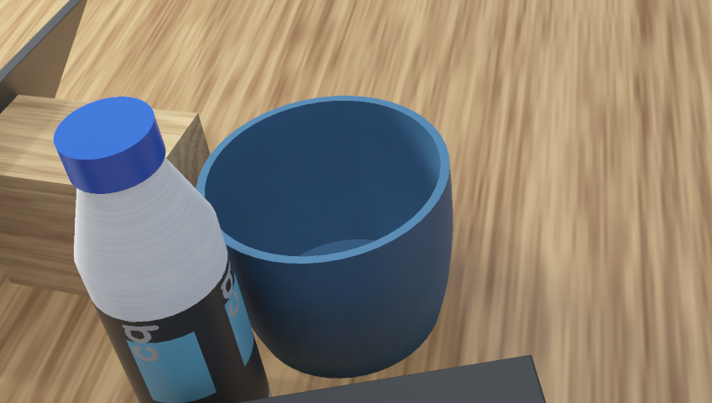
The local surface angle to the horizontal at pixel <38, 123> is 0 deg.
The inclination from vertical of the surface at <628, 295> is 90 deg.
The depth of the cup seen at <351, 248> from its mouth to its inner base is 2.9 in.
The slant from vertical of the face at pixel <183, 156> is 0 deg.
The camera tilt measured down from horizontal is 41 deg.
